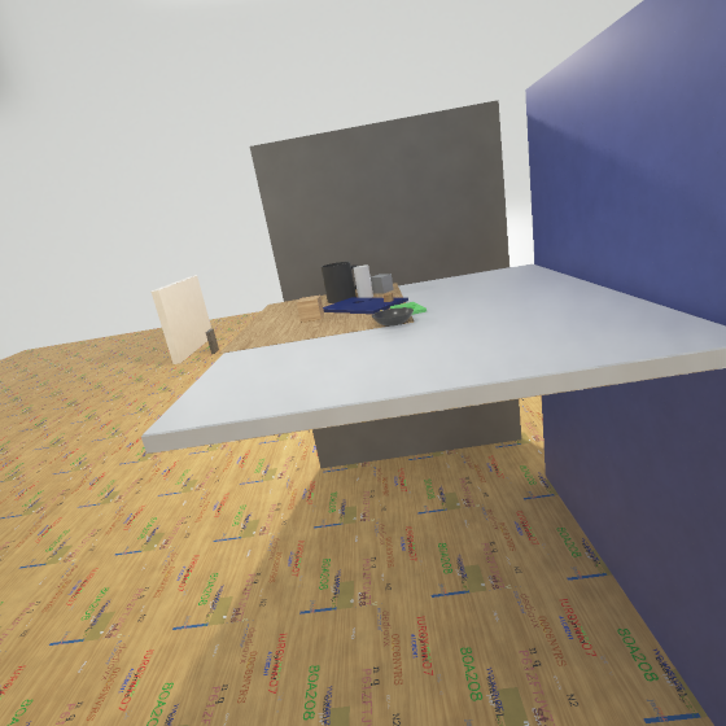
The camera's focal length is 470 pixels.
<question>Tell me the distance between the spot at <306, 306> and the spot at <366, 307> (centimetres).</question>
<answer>About 14.0cm</answer>
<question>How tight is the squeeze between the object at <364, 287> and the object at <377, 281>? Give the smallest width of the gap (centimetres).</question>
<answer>About 2.3cm</answer>
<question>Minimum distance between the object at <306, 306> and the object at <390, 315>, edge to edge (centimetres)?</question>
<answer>About 18.1cm</answer>
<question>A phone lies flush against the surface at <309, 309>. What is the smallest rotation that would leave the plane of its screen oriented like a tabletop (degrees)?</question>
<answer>About 90°</answer>
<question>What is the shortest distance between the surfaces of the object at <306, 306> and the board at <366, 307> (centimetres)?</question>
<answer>About 2.2cm</answer>
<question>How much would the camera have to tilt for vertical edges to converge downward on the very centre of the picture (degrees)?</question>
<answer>About 72°</answer>
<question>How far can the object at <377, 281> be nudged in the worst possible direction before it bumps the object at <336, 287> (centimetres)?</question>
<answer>About 1.8cm</answer>
